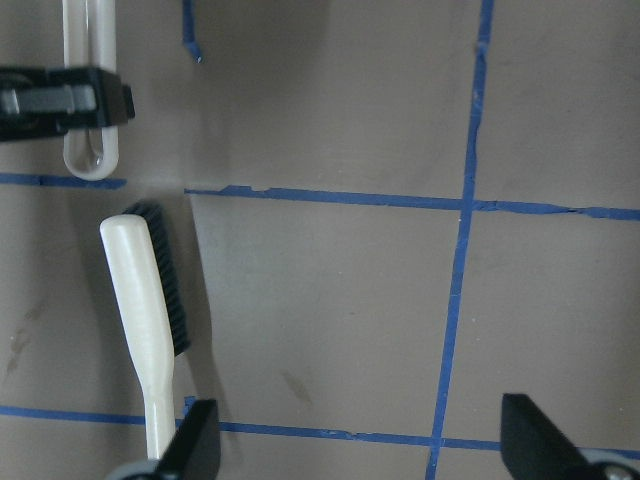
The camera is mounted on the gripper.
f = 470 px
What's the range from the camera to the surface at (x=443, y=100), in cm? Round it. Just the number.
38
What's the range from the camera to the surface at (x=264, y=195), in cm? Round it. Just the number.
40
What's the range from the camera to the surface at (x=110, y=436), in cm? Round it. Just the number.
46
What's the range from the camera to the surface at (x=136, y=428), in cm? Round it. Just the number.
46
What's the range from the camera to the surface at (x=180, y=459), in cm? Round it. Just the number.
11
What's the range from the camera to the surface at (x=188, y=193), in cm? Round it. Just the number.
40
